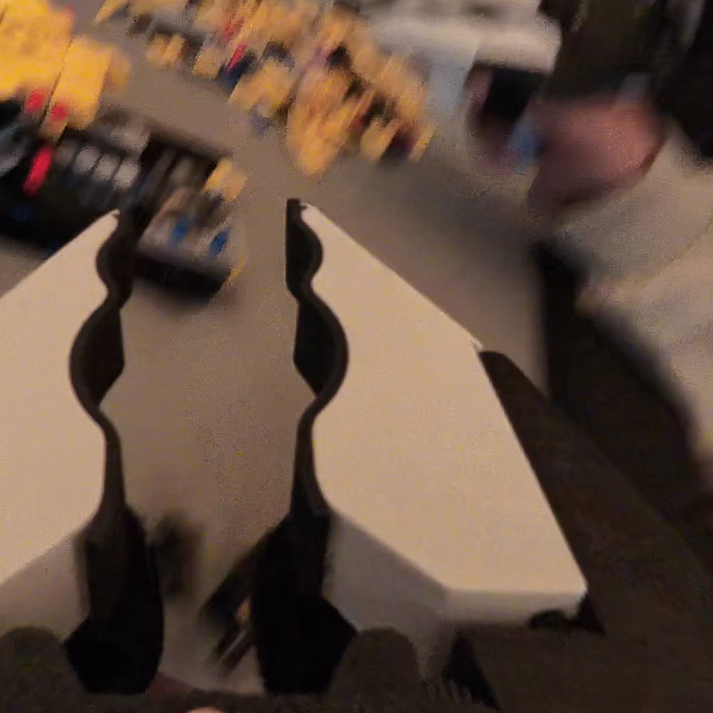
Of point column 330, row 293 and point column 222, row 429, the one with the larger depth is point column 222, row 429.
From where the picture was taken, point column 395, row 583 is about seven centimetres away.
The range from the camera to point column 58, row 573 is seven centimetres.
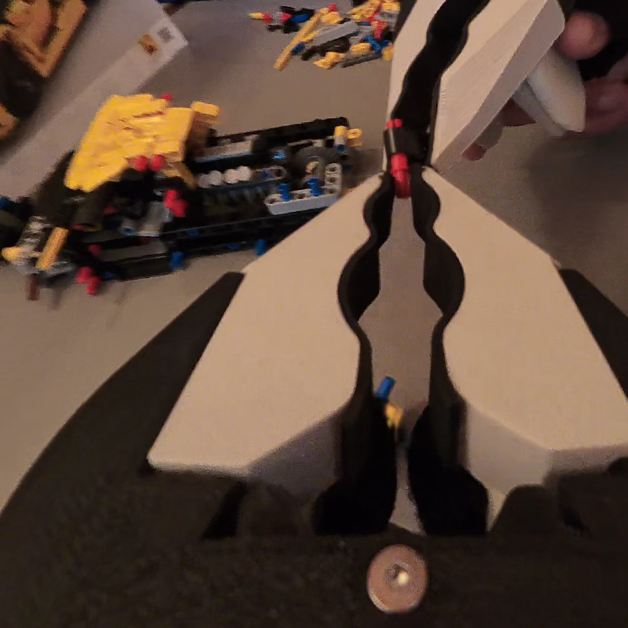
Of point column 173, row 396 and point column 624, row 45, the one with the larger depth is point column 624, row 45.
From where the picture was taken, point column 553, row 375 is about seven centimetres away.
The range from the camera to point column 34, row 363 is thirty centimetres.
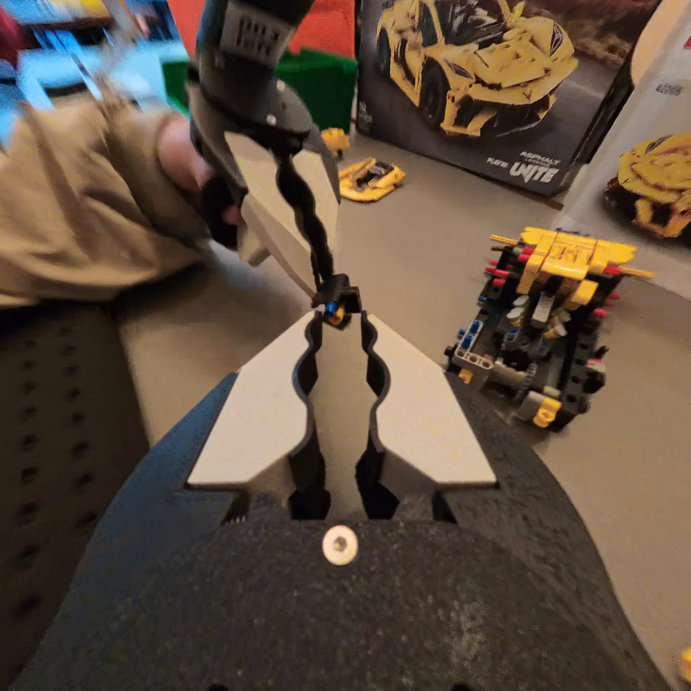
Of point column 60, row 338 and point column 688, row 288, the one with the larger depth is point column 688, row 288.
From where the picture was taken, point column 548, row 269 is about nineteen centimetres away.
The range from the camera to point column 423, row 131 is forty-seven centimetres.
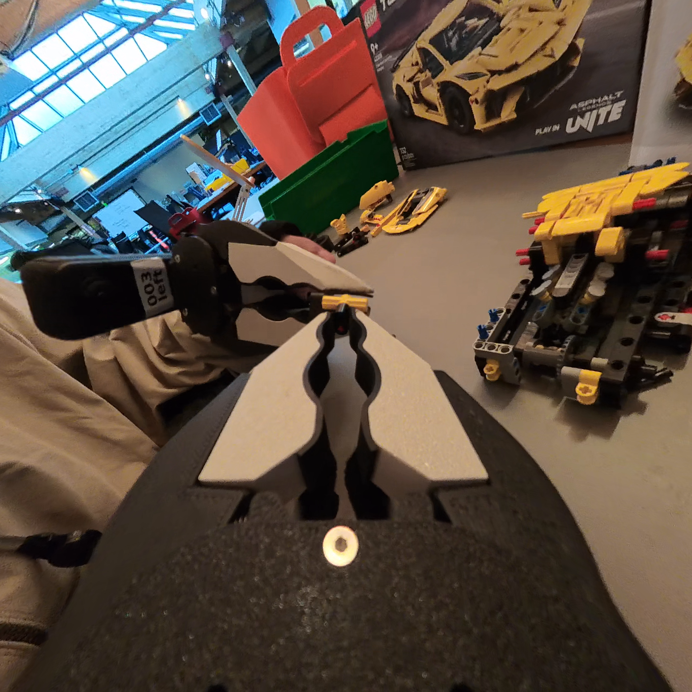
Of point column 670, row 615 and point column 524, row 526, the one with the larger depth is point column 670, row 615.
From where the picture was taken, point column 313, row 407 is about eight centimetres away.
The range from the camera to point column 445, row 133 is forty-nine centimetres.
